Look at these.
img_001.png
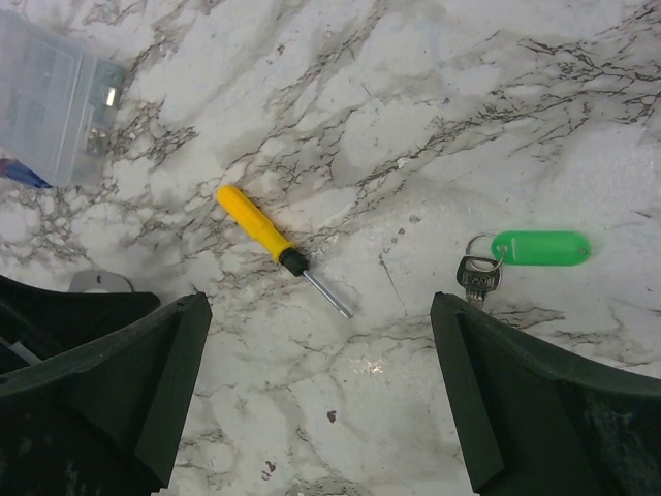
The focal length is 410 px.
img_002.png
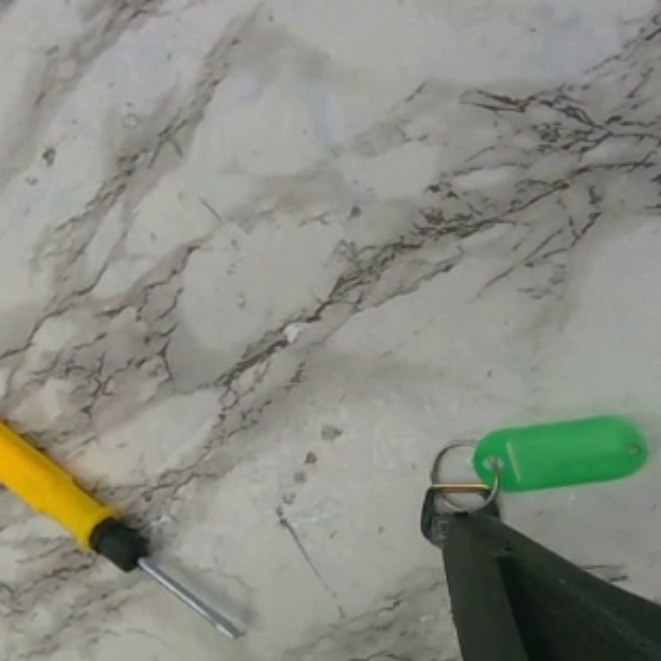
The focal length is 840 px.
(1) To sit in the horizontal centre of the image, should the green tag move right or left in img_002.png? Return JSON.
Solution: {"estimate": "left"}
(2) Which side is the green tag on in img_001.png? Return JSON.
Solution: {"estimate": "right"}
